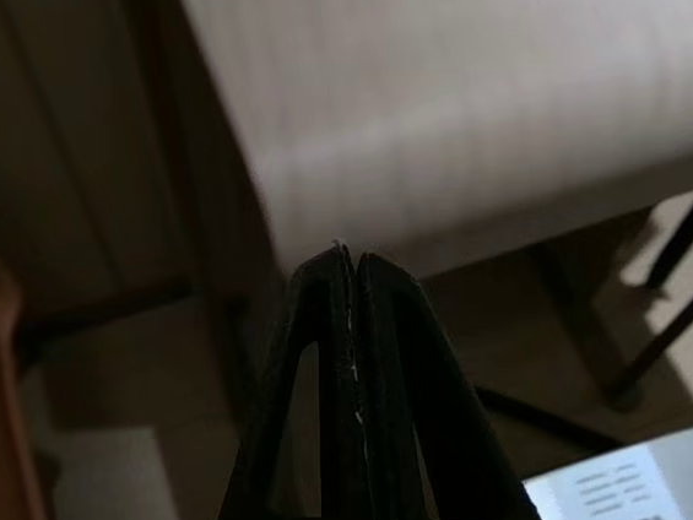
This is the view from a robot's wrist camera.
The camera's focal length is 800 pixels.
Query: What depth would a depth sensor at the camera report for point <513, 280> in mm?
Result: roughly 1131 mm
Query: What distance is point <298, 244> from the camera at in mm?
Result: roughly 281 mm
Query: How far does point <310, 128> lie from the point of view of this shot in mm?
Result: roughly 289 mm
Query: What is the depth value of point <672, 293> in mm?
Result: roughly 1131 mm
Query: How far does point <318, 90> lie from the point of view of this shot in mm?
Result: roughly 297 mm
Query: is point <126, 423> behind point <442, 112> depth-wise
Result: yes
